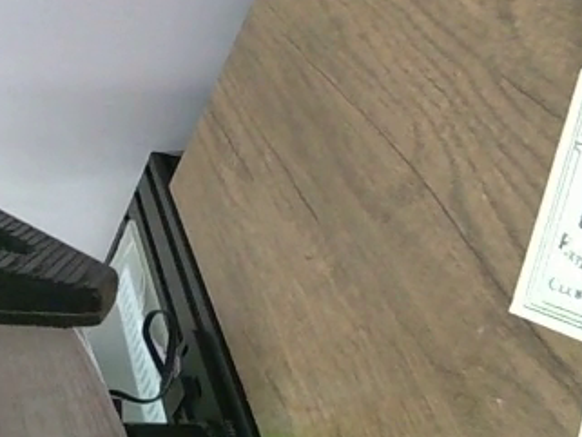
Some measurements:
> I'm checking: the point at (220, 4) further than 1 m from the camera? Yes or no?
No
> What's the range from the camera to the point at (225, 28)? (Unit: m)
Close to 0.598 m.
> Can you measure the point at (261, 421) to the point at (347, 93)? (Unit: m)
~0.199 m
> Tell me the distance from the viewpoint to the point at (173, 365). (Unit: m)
Close to 0.508 m.
